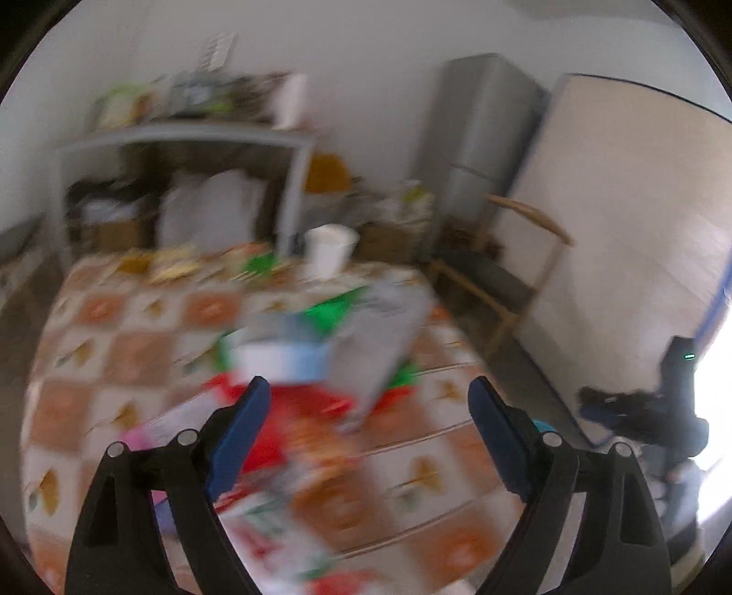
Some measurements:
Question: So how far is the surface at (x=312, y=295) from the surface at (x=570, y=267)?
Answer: 1.328 m

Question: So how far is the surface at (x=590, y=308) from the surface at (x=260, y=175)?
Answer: 1.869 m

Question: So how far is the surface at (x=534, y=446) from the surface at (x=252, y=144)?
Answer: 1.912 m

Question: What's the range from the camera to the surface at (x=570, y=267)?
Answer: 1.142 m

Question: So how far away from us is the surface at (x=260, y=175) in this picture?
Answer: 1.391 m

